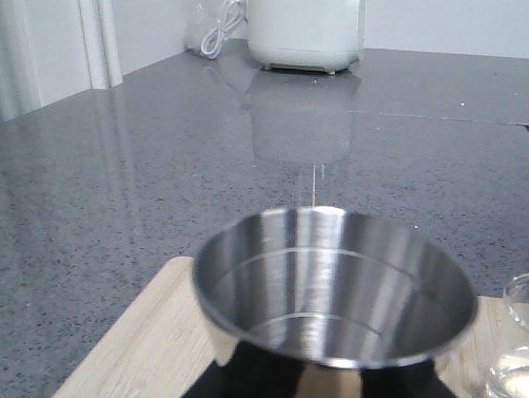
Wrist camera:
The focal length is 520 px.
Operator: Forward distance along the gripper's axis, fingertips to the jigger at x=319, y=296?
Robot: About 0.6 centimetres along the axis.
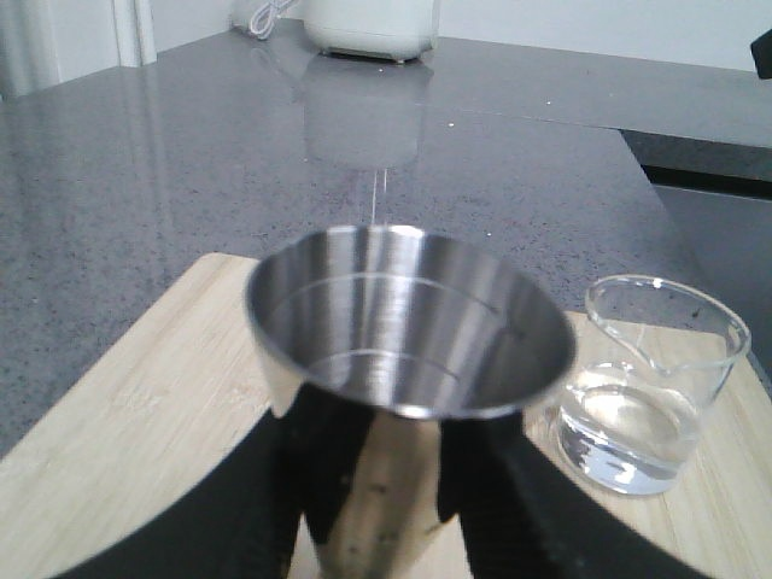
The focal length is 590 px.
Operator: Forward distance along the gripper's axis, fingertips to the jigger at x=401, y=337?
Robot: About 1.1 centimetres along the axis.
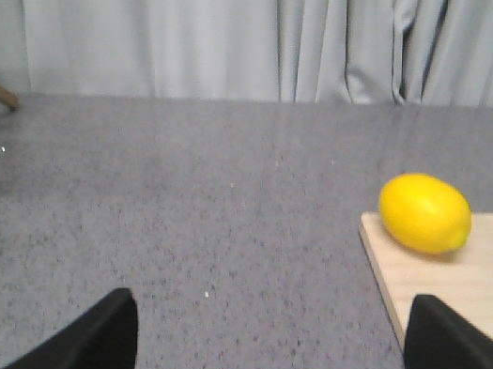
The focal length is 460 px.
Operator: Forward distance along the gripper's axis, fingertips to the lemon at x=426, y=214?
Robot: About 25.5 centimetres along the axis.
